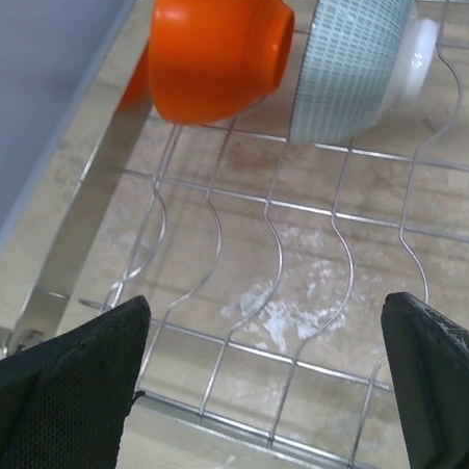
forward gap from the gripper tips along the tool axis to the plain glossy orange bowl @ (208,43) = 5 in
the teal bowl @ (348,58) fingertip range = 4 in
L/R of the plain glossy orange bowl @ (208,43) w.r.t. gripper = Left
